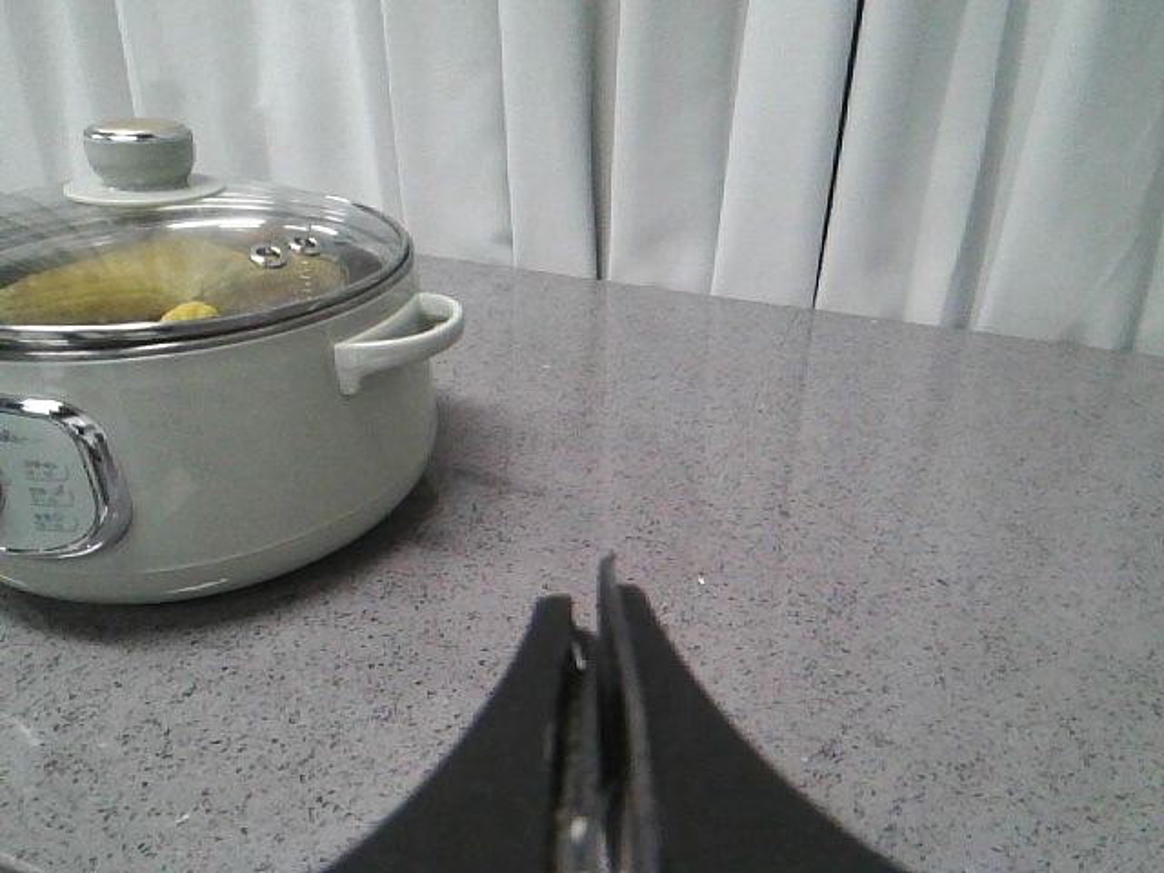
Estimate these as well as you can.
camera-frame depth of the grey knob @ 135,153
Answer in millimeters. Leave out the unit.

460

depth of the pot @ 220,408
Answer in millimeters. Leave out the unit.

362

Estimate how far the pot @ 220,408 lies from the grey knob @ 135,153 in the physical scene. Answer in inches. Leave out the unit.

7.2

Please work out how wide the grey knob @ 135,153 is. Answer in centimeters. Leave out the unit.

3.6

